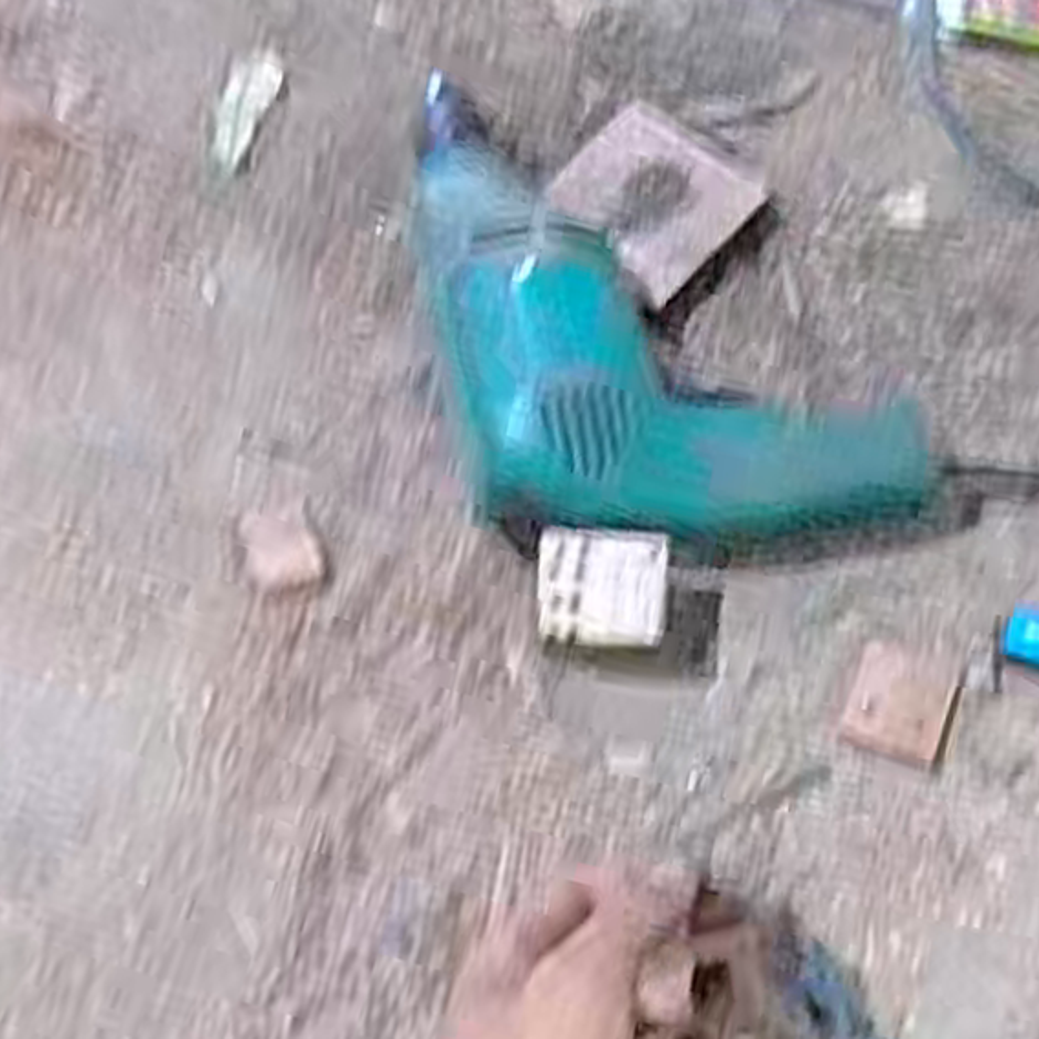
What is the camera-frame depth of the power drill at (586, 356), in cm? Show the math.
Edges: (423, 123), (935, 488)
True size parallel to the image plane ≈ 25.5 cm
Size in pixels = √((935 − 423)² + (488 − 123)²) = 629 px
Focal length ≈ 1400 px
Depth = focal length × true size / size in pixels = 1400 × 25.5 / 629 = 56.8 cm
